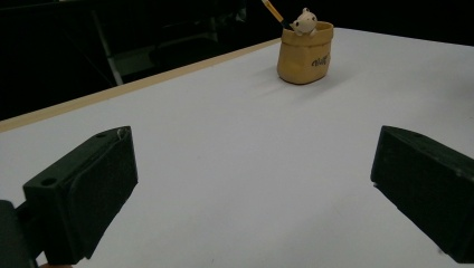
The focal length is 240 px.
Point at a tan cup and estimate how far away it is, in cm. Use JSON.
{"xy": [305, 49], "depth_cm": 35.0}
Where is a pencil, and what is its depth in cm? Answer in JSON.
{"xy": [278, 19], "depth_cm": 35.8}
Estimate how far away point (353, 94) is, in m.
0.347
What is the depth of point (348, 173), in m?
0.224
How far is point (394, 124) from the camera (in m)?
0.280
